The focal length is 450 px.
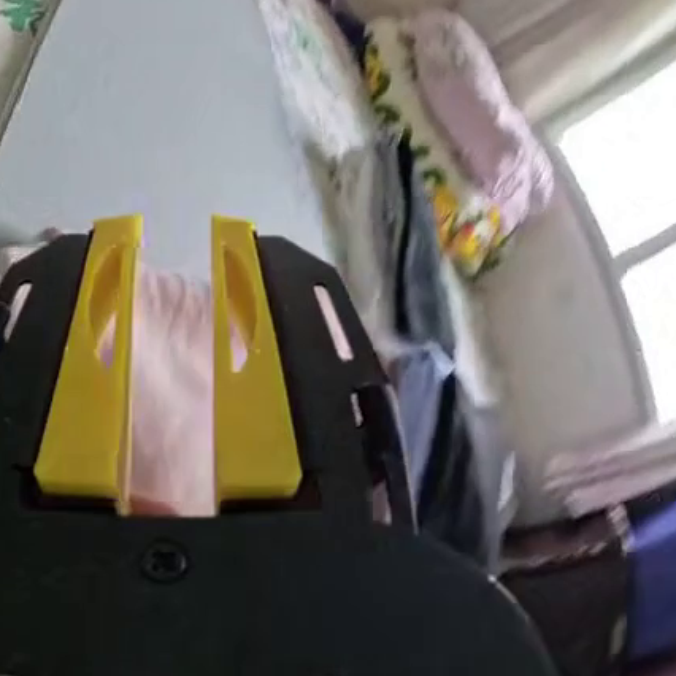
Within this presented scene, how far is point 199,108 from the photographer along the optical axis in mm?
549

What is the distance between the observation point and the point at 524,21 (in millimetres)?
2033

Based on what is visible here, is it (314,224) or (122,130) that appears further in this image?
(314,224)

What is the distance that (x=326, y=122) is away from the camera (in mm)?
1047

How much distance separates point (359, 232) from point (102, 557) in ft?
2.819

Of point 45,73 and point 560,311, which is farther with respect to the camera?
point 560,311

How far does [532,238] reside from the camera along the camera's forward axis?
6.904 ft

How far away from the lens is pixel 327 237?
0.802 m

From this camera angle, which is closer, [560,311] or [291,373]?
[291,373]

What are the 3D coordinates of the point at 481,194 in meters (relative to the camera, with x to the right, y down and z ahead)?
(0.535, -0.472, 1.554)

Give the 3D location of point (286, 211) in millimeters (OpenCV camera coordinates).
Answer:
(-77, -196, 682)

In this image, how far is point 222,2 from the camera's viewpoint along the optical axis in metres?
0.773

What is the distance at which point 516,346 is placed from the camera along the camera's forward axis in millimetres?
2067

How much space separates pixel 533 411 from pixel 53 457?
2.142 m

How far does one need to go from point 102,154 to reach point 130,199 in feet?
0.182

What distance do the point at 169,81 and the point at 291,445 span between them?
60.1 centimetres

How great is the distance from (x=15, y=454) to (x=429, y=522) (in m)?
0.742

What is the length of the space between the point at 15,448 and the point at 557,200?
94.41 inches

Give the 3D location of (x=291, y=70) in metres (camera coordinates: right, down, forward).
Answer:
(-0.084, -0.669, 0.998)

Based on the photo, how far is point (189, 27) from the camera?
0.607 meters

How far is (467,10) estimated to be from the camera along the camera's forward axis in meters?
2.246

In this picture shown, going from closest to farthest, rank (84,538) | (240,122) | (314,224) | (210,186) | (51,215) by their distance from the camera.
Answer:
1. (84,538)
2. (51,215)
3. (210,186)
4. (240,122)
5. (314,224)

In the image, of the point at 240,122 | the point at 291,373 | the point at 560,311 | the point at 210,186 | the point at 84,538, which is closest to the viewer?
the point at 84,538
